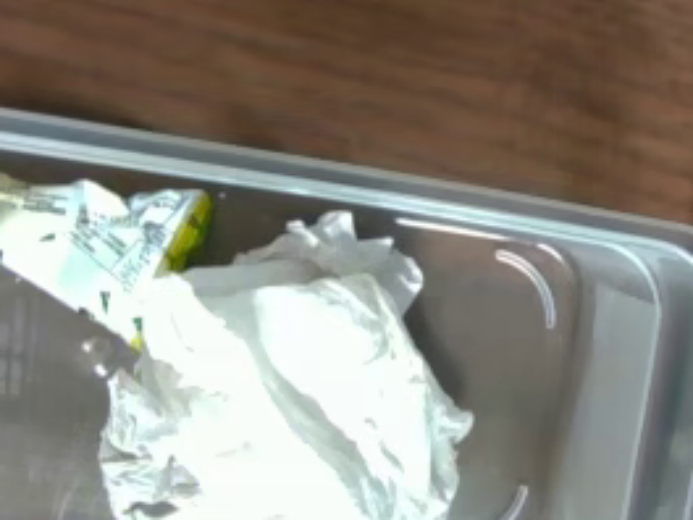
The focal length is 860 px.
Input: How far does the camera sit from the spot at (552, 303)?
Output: 0.27 m from the camera.
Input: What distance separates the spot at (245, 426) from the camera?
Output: I'd estimate 0.22 m.
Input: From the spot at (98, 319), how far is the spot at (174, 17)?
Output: About 0.09 m apart.
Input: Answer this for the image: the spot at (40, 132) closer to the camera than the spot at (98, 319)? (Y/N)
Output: Y
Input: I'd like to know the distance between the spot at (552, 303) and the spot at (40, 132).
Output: My estimate is 0.16 m.
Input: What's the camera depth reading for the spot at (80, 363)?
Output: It's 0.28 m away.
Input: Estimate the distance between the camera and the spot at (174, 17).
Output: Approximately 0.27 m.
